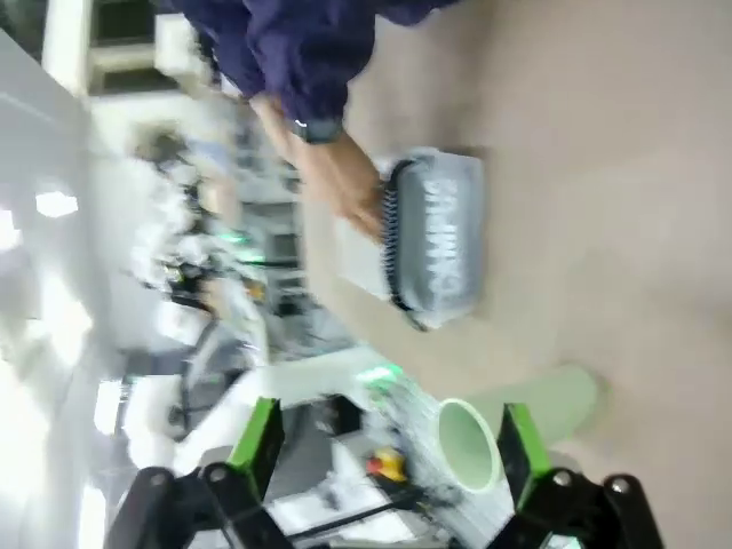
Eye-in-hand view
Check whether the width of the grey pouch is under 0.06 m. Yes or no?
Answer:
no
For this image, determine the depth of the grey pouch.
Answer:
approx. 0.498 m
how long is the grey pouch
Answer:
approx. 0.209 m
